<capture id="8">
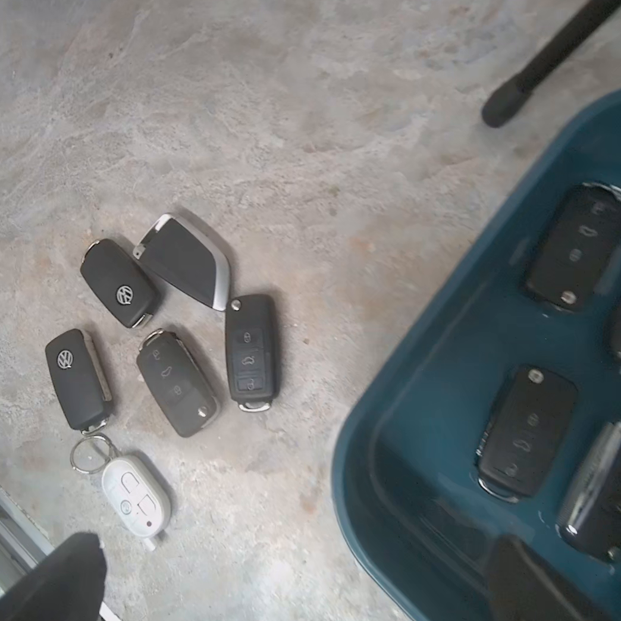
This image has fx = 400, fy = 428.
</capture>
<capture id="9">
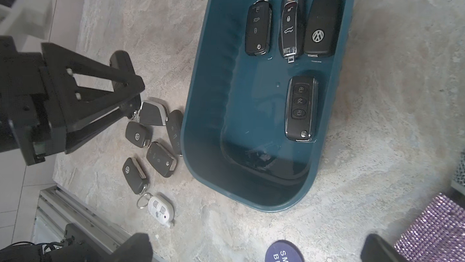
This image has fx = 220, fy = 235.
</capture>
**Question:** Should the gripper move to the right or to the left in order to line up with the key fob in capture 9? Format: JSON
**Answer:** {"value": "right"}

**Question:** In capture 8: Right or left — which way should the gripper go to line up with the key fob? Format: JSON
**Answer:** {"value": "left"}

